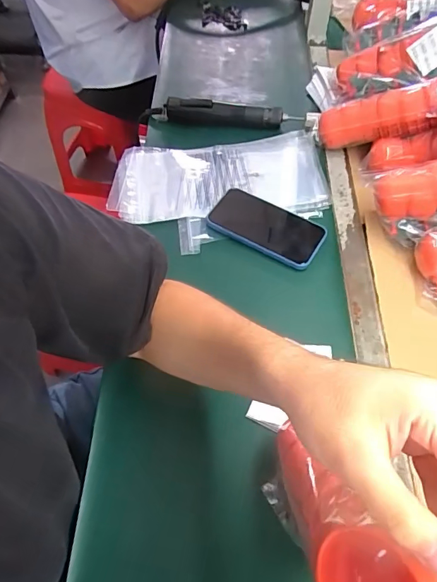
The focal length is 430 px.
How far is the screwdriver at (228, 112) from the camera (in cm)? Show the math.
Edges: (146, 109), (319, 117)
Physical size across the line of sight ≈ 29.5 cm
Apparent size = sqrt((319 - 146)^2 + (117 - 109)^2) = 173 px
Depth = focal length * physical size / apparent size = 430 * 29.5 / 173 = 73.3 cm
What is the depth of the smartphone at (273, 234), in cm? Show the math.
Edges: (214, 205), (316, 253)
Physical size across the line of sight ≈ 15.9 cm
Apparent size = sqrt((316 - 214)^2 + (253 - 205)^2) = 113 px
Depth = focal length * physical size / apparent size = 430 * 15.9 / 113 = 60.5 cm
